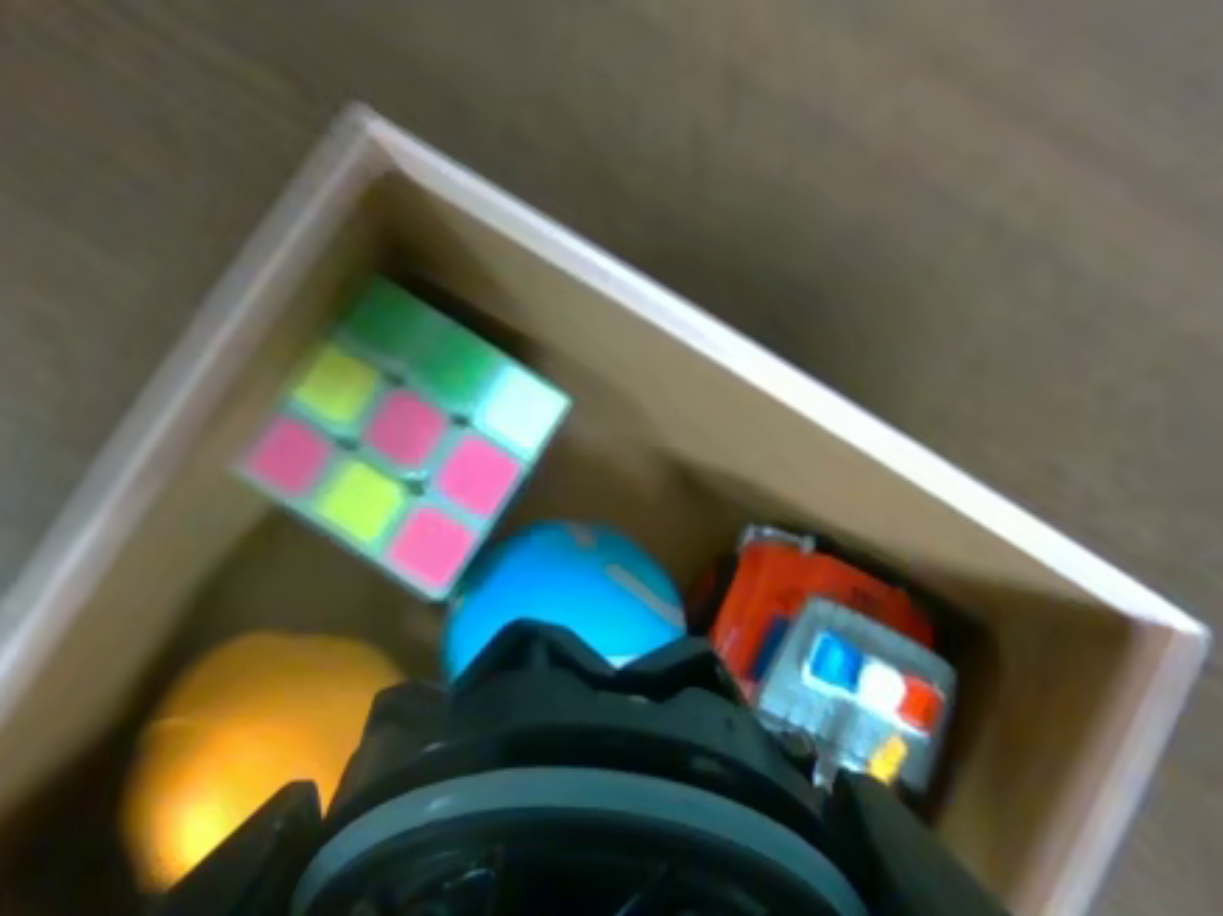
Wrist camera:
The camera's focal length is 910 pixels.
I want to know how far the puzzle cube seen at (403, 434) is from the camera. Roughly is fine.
Estimated at 23cm.
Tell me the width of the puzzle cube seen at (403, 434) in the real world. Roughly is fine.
6cm wide.
